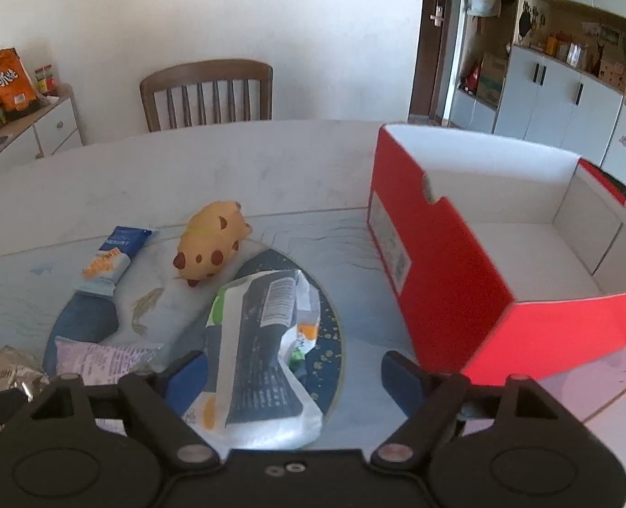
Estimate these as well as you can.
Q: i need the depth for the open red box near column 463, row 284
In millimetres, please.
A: 173 mm.
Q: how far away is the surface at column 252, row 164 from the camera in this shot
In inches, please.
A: 18 in.
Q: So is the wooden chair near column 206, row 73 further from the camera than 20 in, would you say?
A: Yes.
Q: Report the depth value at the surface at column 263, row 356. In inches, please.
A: 6 in.
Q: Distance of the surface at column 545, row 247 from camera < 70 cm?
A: Yes.
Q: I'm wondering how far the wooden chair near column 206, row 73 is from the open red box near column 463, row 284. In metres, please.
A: 1.13 m.
